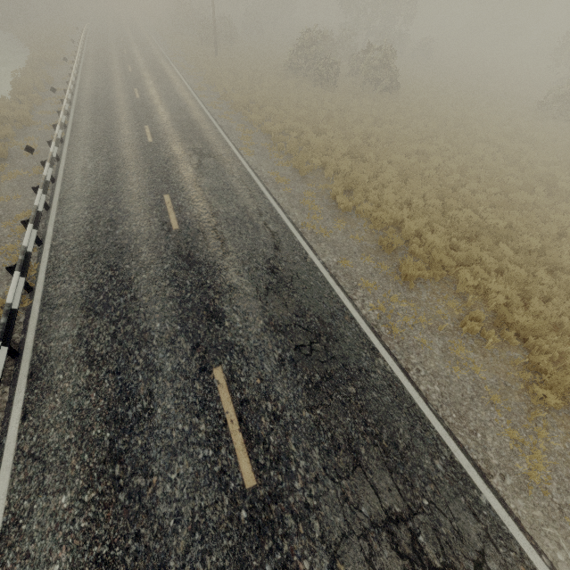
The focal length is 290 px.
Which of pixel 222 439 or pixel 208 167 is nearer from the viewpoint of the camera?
pixel 222 439

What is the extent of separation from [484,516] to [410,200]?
1050 centimetres

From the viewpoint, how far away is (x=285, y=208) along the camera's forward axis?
35.3 ft

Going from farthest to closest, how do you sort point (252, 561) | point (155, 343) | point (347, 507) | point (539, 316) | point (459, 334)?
1. point (539, 316)
2. point (459, 334)
3. point (155, 343)
4. point (347, 507)
5. point (252, 561)

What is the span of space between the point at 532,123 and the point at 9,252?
28.3 meters

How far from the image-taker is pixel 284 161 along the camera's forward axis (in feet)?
44.7

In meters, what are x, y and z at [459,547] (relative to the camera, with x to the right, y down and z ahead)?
(2.64, 3.95, 4.30)

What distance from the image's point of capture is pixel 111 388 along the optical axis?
18.4 feet

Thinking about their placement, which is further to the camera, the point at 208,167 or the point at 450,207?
the point at 208,167

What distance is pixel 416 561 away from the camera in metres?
4.14

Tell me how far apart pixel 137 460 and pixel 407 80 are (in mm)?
32906

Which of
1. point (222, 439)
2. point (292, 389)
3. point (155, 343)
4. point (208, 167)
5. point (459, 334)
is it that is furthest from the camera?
point (208, 167)

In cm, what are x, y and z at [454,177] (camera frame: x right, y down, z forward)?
(772, -492, 1300)

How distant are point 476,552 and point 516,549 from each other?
664mm

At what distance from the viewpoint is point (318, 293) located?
7706mm

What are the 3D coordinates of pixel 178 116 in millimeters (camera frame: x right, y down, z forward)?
(-6082, -9660, 16362)

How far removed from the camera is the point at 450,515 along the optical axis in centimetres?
456

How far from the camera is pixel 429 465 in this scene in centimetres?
504

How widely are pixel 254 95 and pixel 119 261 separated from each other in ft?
57.6

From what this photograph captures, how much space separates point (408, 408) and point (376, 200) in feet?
27.4

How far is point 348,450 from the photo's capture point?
508 cm

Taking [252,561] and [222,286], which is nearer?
[252,561]

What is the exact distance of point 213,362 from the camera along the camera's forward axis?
6055mm
